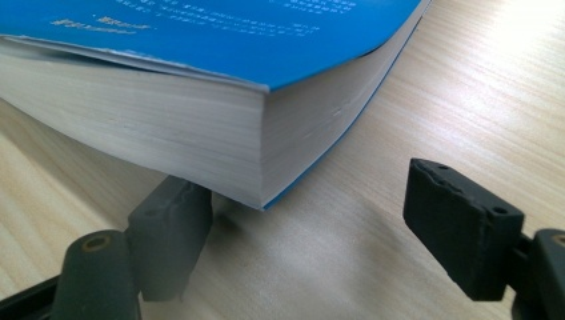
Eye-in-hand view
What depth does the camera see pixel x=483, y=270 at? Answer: approximately 0.066 metres
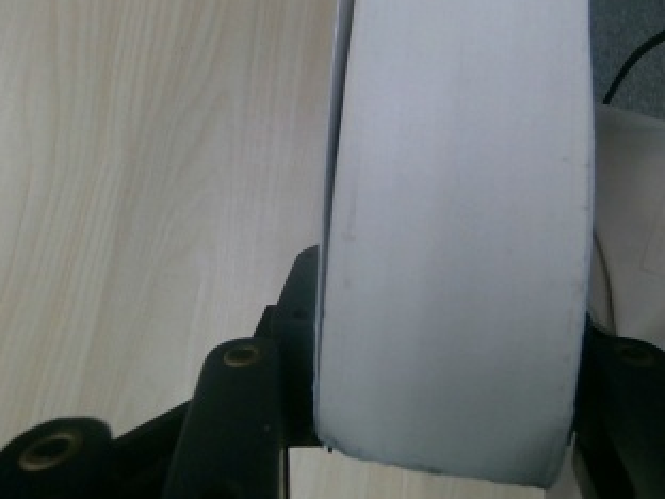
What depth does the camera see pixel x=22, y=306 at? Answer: approximately 0.305 metres
